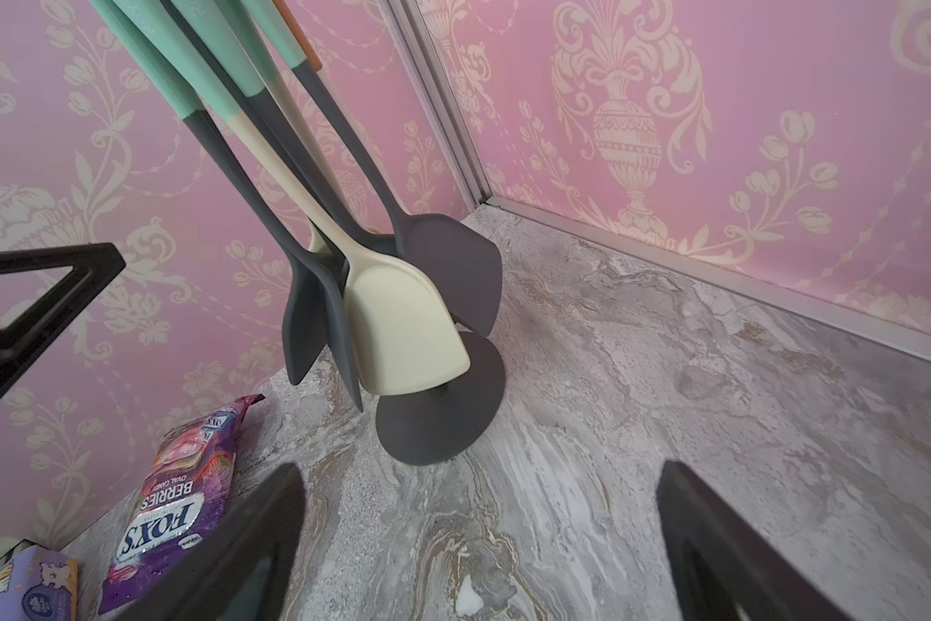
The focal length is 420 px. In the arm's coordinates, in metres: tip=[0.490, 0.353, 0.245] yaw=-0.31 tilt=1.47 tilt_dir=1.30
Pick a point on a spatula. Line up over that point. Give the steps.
Spatula: at (403, 329)
Spot straight below the gripper: below the picture
Offset right in the picture ≈ -0.088 m
Offset up in the picture ≈ 0.164 m
Picture right, in the arm's axes = (cos(yaw), sin(yaw)) = (cos(-0.31), sin(-0.31)) = (0.952, -0.305)
Picture up, in the arm's axes = (-sin(yaw), cos(yaw)) = (0.305, 0.952)
Move = offset right * picture right + offset up * picture up = -0.088 * (0.952, -0.305) + 0.164 * (0.305, 0.952) = (-0.034, 0.183) m
New position = tip + move = (0.490, 0.353) + (-0.034, 0.183) = (0.456, 0.536) m
Length of the move = sqrt((-0.034)^2 + 0.183^2) = 0.186 m
Lined up before the move (within 0.02 m)? 0.186 >= 0.02, so no
